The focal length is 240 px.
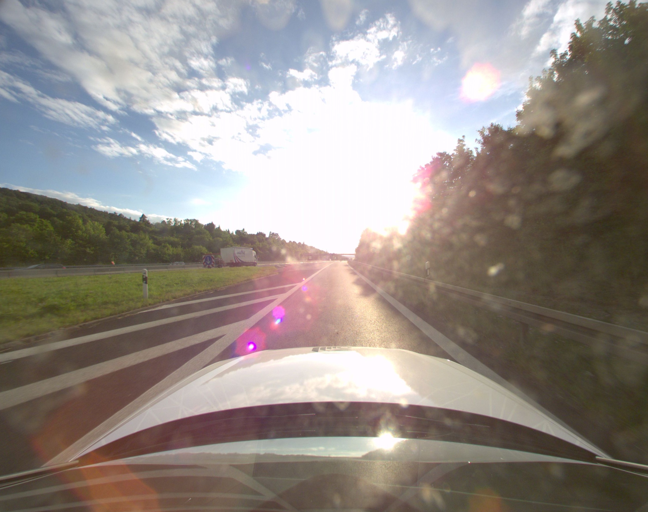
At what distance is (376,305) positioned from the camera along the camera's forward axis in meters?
7.49

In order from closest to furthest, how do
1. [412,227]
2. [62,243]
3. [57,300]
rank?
1. [57,300]
2. [412,227]
3. [62,243]

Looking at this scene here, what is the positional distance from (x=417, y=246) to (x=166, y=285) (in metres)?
21.2

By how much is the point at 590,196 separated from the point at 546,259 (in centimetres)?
218

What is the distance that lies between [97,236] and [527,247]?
289 ft

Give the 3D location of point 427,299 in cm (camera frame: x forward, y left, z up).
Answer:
(790, -322, -146)

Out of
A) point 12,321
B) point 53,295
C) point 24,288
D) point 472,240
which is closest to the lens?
point 12,321

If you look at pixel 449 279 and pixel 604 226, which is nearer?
pixel 604 226

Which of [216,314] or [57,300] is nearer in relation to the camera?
[216,314]

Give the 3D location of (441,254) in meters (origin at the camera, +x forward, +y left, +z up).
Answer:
(16.36, -7.59, 0.03)

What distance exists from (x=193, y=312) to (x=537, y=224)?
1167 cm

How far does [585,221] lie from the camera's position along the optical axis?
7.44m

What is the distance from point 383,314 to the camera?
6.25 metres

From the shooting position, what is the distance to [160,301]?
790 centimetres

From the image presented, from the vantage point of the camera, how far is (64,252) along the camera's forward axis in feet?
175

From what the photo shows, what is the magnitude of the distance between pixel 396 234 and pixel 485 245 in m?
17.5

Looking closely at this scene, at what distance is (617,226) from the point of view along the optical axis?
6773mm

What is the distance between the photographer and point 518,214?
389 inches

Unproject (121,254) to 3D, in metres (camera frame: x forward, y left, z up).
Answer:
(64.61, 55.14, -0.05)

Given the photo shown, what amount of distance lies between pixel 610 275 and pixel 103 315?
1240 centimetres

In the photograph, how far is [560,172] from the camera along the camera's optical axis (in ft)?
25.8

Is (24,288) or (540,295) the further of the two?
(24,288)

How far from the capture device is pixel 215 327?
5257 millimetres
